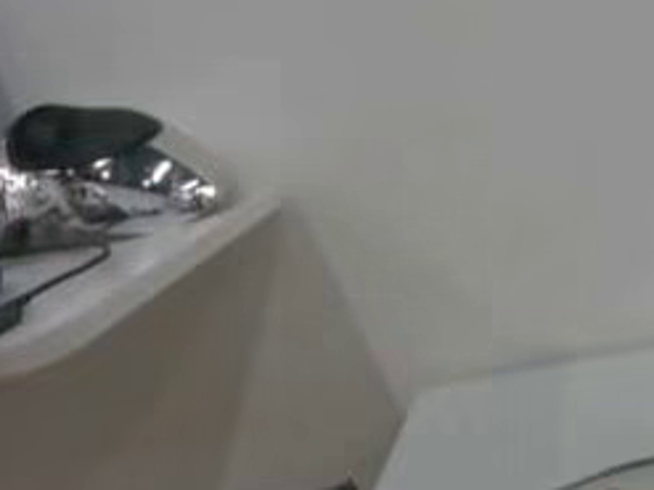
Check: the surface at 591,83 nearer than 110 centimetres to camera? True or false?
True.
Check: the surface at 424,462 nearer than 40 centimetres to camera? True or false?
False.
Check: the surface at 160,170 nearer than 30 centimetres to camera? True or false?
False.
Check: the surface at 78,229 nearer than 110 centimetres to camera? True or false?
True.
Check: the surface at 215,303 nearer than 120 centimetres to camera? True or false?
True.
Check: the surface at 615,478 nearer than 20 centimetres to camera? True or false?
False.
